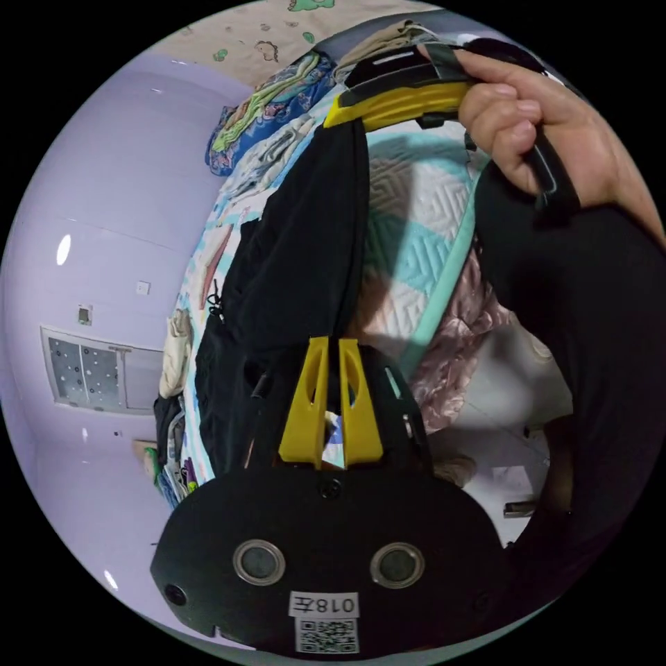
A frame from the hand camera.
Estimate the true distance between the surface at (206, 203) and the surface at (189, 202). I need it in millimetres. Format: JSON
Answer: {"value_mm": 193}
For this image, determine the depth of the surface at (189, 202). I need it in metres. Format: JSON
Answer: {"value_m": 1.335}
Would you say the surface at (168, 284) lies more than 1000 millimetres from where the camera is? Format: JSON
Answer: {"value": true}
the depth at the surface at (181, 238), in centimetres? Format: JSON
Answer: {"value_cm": 150.6}
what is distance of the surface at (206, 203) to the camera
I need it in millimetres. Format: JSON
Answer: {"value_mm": 1466}
